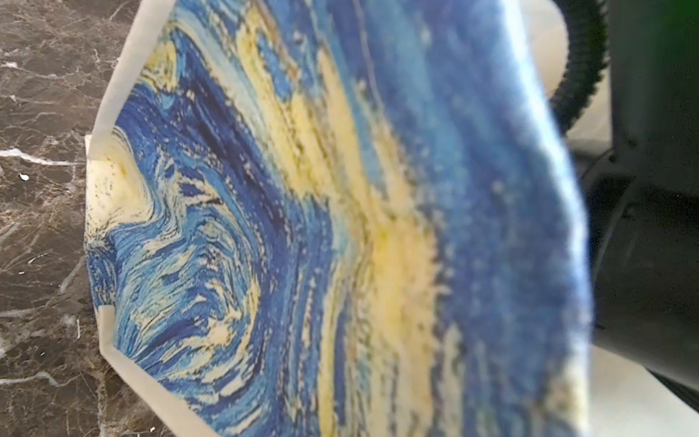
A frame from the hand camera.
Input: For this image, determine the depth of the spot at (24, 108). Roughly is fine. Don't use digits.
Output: twenty-eight centimetres
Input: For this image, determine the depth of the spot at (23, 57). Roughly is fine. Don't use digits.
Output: thirty centimetres
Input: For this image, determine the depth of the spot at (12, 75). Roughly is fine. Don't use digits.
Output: twenty-nine centimetres
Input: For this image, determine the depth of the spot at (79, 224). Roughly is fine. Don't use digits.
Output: twenty-seven centimetres
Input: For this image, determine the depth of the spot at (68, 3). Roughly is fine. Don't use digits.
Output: thirty-five centimetres
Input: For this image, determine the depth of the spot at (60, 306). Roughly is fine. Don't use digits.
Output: twenty-three centimetres
